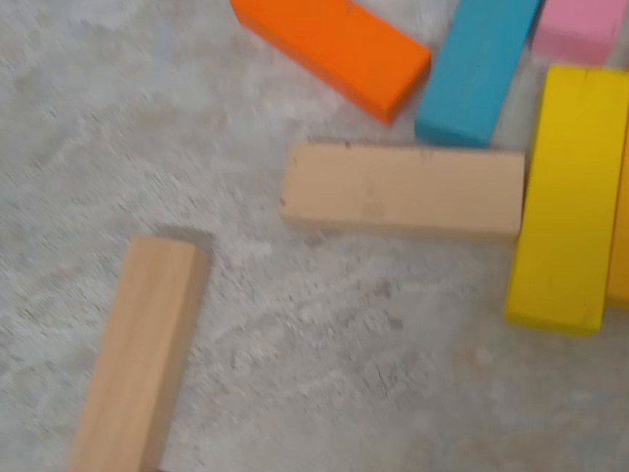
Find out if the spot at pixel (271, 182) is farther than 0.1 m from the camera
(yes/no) Yes.
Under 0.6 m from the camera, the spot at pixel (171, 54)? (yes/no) Yes.
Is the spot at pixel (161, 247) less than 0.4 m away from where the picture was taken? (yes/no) Yes.
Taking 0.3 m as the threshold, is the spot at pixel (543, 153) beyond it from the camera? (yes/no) No.
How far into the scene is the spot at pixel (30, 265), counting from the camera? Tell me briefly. 0.232 m, roughly.
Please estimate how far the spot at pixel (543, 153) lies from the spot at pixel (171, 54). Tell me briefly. My estimate is 0.177 m.
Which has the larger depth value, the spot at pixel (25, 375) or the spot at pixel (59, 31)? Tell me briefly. The spot at pixel (59, 31), it's more distant.
